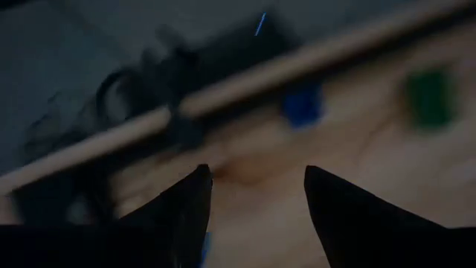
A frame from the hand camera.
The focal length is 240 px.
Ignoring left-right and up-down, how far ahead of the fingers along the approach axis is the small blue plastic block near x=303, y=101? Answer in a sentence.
The small blue plastic block near x=303, y=101 lies ahead of the gripper tips, along the gripper axis, by 13.6 cm.
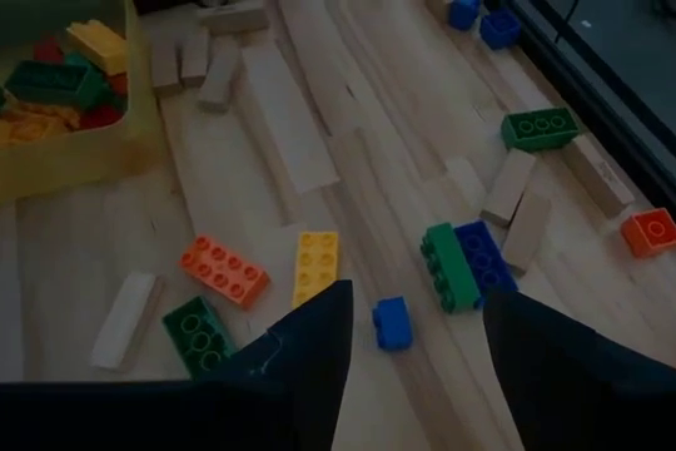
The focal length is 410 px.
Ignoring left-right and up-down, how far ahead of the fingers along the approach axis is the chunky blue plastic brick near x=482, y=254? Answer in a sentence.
The chunky blue plastic brick near x=482, y=254 lies ahead of the gripper tips, along the gripper axis, by 19.6 cm.
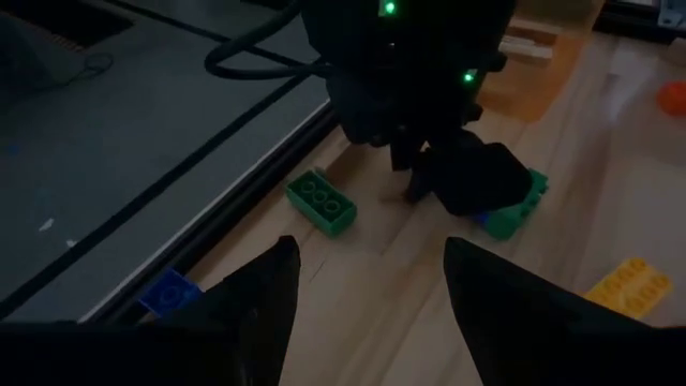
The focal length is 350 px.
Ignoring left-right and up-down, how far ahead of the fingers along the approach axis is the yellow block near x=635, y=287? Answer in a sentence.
The yellow block near x=635, y=287 lies ahead of the gripper tips, along the gripper axis, by 11.6 cm.
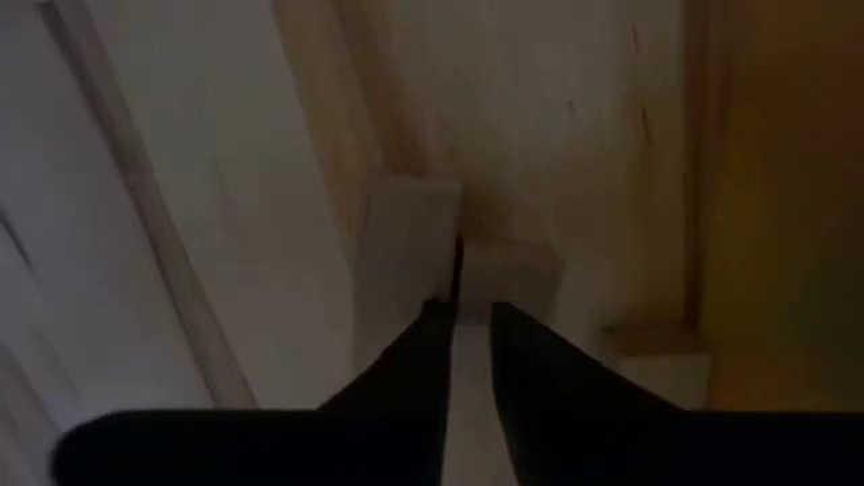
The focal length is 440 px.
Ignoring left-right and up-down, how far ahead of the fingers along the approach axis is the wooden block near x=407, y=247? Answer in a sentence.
The wooden block near x=407, y=247 lies ahead of the gripper tips, along the gripper axis, by 0.6 cm.
